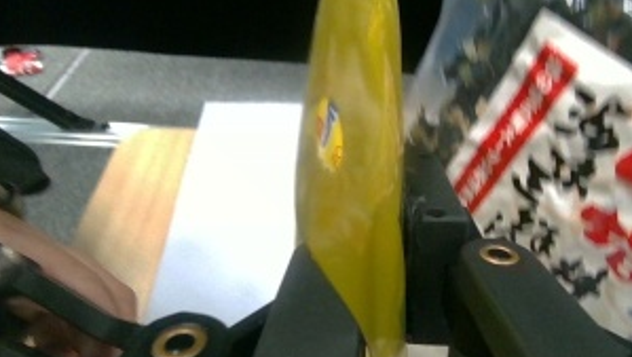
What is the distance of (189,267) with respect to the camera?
286mm

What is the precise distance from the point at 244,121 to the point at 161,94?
1156mm

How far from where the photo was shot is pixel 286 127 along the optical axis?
1.222ft

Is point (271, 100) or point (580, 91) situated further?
point (271, 100)

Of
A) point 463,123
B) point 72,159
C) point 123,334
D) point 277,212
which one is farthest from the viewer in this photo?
point 72,159

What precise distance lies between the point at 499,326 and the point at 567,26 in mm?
107

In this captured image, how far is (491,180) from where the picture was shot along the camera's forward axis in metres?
0.165

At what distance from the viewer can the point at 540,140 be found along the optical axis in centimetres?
14.4

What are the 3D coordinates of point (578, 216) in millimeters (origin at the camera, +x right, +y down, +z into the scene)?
(85, 12, 143)

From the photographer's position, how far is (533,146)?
147mm

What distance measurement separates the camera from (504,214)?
0.166m

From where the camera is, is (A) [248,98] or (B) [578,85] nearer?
(B) [578,85]

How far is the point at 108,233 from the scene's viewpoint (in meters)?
0.325

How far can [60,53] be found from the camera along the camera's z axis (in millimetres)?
1569

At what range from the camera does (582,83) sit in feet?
0.422

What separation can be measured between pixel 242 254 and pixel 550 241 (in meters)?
0.188

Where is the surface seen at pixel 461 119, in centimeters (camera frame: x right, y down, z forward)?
(5.5, -2.2, 16.8)

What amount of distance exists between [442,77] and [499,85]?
1.03 inches

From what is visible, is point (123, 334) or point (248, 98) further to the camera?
point (248, 98)

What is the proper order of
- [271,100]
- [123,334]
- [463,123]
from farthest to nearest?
[271,100] → [463,123] → [123,334]

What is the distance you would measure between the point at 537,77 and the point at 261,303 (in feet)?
0.636

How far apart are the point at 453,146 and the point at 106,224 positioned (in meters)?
0.256

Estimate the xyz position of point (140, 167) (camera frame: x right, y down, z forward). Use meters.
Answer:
(-0.137, -0.009, 0.370)
